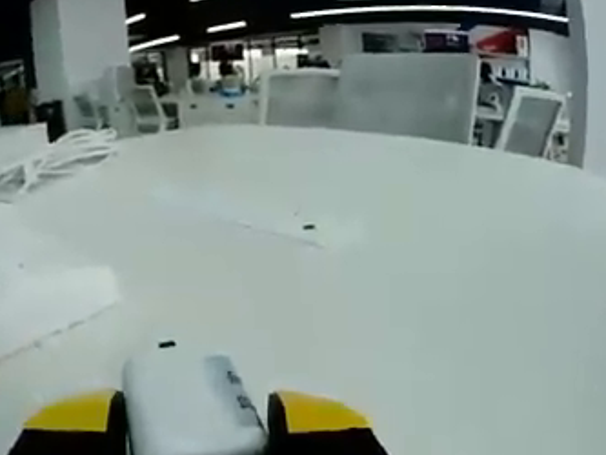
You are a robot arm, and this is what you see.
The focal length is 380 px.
closest to cam between the power strip at <8, 283> and the white charger at <186, 419>?
(1) the white charger (2) the power strip
(1) the white charger
Tell me if the surface at <326, 293> is farther away than the surface at <31, 150>.
(1) No (2) Yes
(1) No
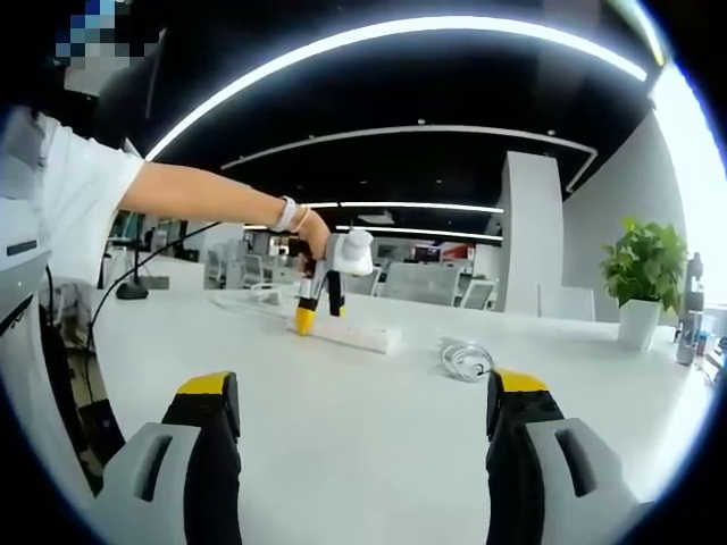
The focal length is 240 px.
closest to cam between the power strip at <354, 335> and the counter at <364, 432>?
(1) the counter (2) the power strip
(1) the counter
Tell me if the surface at <261, 240> is farther away than the surface at <198, 244>.
(1) Yes (2) No
(1) Yes
